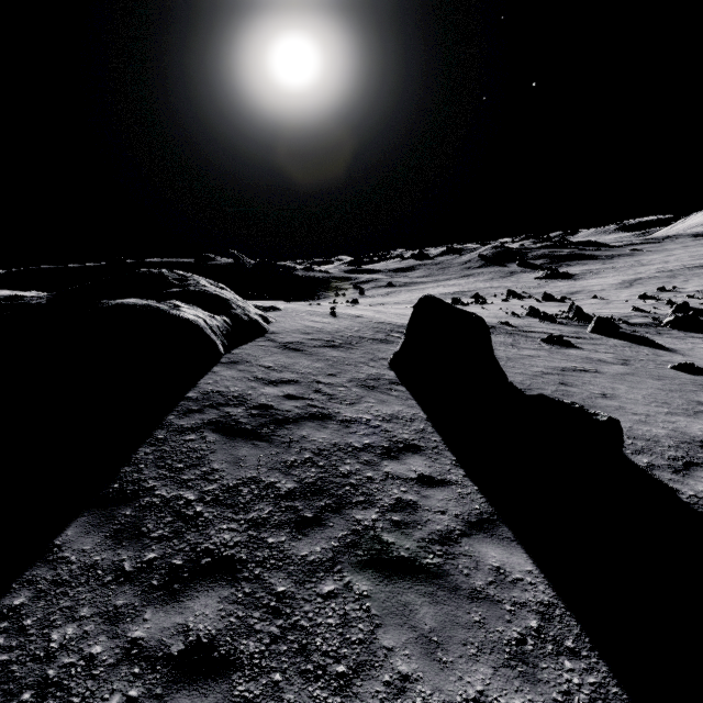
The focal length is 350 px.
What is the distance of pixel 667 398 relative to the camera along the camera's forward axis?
37.1 ft

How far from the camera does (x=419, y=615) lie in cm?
408

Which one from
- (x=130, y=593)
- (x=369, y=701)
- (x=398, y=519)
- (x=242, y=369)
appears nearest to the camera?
(x=369, y=701)

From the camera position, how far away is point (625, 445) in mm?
8039

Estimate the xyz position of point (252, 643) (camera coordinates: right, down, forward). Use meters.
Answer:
(-1.06, 3.10, 3.74)

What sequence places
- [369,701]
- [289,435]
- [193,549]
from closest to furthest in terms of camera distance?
[369,701] → [193,549] → [289,435]

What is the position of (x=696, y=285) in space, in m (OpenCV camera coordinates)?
(49.29, -9.48, 50.16)

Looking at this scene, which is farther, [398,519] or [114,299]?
[114,299]

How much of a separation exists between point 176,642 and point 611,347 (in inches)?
890

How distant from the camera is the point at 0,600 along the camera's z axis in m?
4.01

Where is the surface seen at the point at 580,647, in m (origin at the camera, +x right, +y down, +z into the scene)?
(2.48, 3.21, 3.81)

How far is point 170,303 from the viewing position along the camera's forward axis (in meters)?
12.2

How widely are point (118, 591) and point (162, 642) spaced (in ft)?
3.02

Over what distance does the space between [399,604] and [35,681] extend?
3.68 m

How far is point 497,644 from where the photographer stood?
3.81 metres

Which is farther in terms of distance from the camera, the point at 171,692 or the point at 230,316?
the point at 230,316

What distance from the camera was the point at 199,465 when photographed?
249 inches

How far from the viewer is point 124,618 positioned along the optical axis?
12.8 feet

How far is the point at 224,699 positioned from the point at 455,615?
8.31 ft

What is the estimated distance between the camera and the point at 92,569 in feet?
14.4

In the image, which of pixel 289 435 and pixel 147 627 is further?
pixel 289 435

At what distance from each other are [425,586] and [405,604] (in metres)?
0.37

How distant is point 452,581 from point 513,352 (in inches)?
542
